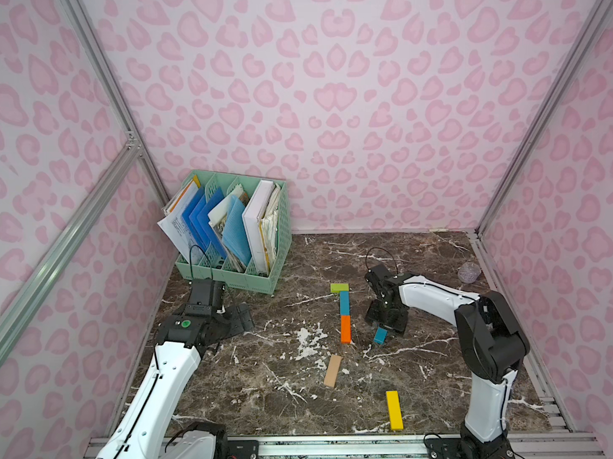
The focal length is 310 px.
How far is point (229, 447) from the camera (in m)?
0.761
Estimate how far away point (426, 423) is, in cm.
80.2
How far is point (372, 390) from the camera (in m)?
0.851
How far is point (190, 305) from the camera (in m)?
0.597
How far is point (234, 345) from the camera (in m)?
0.942
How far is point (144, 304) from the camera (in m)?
1.029
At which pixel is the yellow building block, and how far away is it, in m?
(393, 402), 0.823 m
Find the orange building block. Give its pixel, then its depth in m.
(345, 320), 0.978 m
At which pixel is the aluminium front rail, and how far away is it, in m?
(304, 456), 0.765 m
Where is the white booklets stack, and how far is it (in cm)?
(259, 213), 90.7 cm
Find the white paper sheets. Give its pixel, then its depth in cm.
(171, 222), 93.8 cm
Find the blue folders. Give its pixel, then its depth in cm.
(198, 210), 98.9 cm
